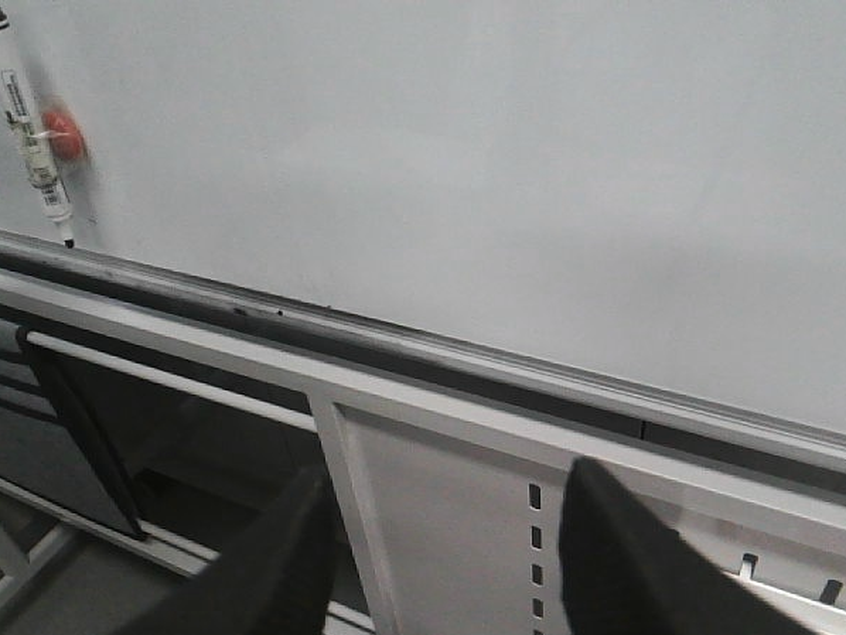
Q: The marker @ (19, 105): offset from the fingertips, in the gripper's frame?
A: 22.9 centimeters left; 5.0 centimeters up; 29.6 centimeters forward
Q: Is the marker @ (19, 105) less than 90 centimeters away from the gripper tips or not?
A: yes
